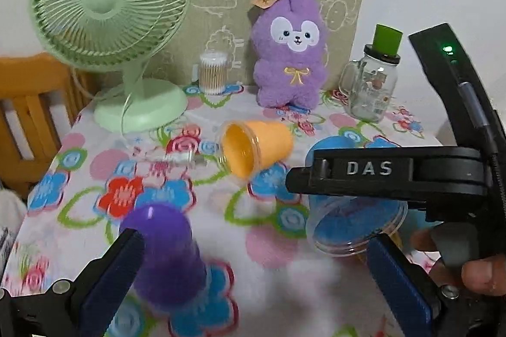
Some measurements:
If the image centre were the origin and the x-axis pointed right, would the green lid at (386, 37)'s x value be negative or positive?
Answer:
positive
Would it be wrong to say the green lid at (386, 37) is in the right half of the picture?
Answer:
no
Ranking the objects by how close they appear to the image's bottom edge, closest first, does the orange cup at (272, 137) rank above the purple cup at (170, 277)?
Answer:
no
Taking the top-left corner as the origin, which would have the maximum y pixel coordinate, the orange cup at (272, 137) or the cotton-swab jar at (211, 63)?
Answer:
the orange cup
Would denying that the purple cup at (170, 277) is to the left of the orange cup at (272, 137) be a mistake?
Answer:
yes
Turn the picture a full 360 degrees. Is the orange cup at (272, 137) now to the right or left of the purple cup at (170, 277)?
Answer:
right
